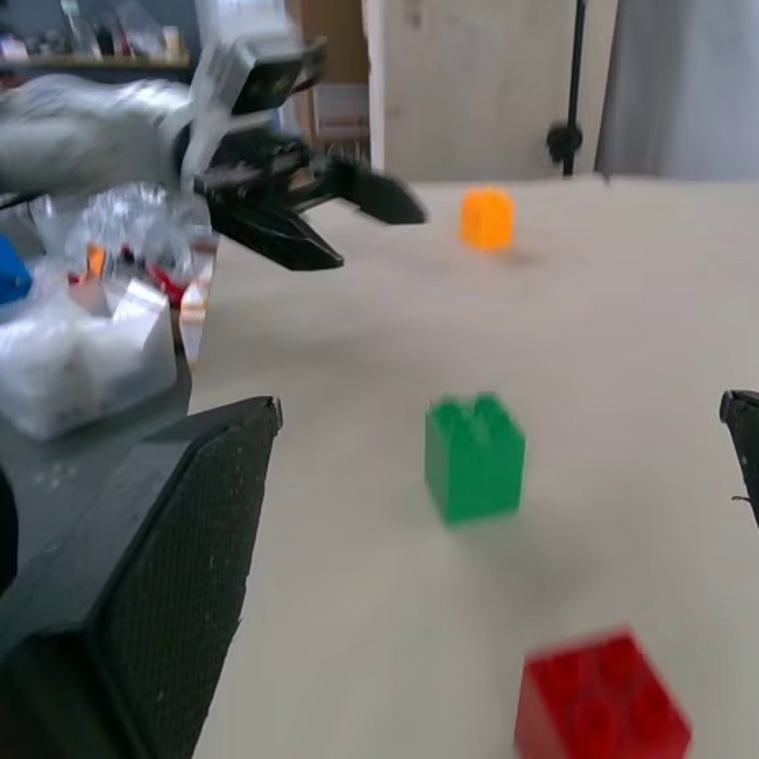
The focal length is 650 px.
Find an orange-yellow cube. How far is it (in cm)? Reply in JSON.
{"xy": [487, 204], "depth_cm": 52.5}
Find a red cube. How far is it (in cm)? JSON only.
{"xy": [595, 702], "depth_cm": 15.9}
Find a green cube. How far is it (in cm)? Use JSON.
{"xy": [475, 442], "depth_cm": 24.8}
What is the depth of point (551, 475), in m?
0.290
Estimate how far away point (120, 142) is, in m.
0.378
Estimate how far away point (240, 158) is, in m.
0.350
